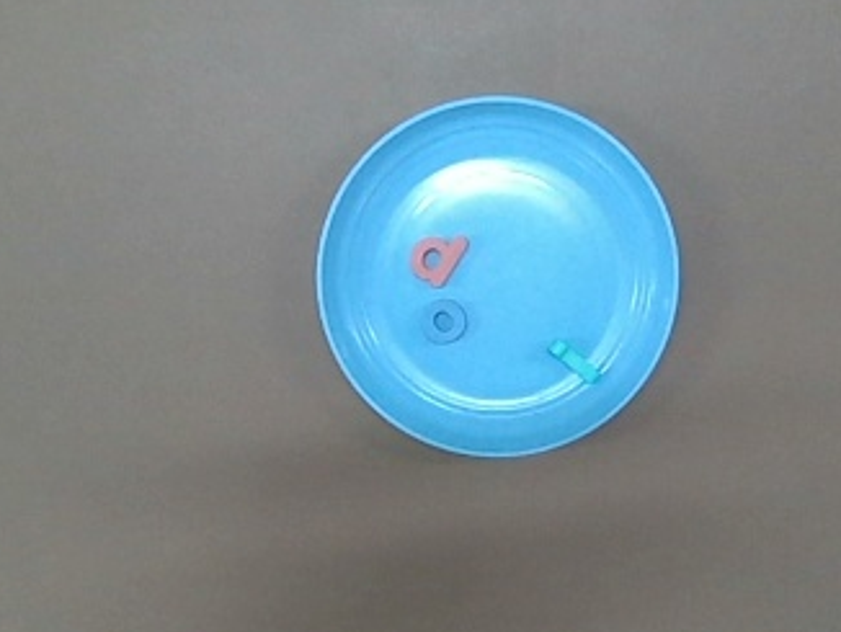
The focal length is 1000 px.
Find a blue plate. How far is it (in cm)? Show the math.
Position in the image: (496, 256)
Edges: (318, 277), (677, 277)
Size in the image = 677 − 318 = 359 px
True size ≈ 19.6 cm
Distance from the camera = focal length × true size / size in the image = 1000 × 19.6 / 359 = 54.6 cm
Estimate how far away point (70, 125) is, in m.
0.559
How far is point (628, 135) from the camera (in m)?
0.559
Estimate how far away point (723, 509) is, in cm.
58.8
